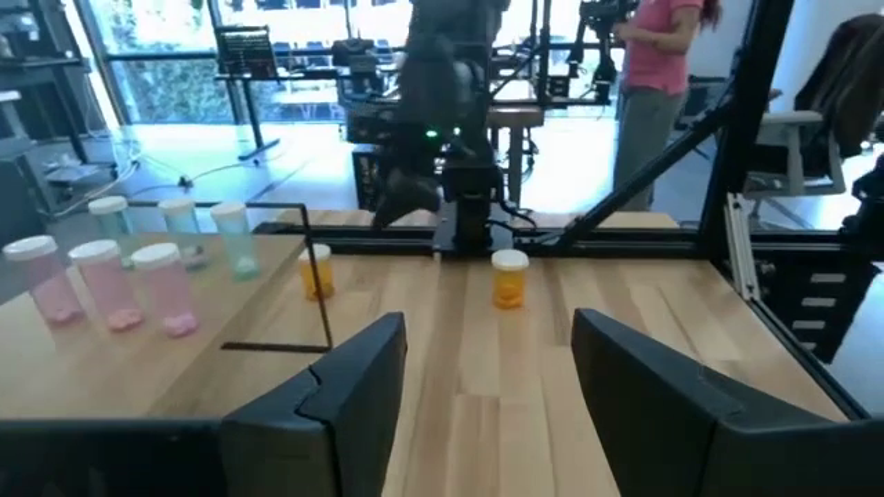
In this image, the round white cap @ (32, 247) sits on the gripper's left.
The distance from the camera to the round white cap @ (32, 247) comes out to 29.9 cm.
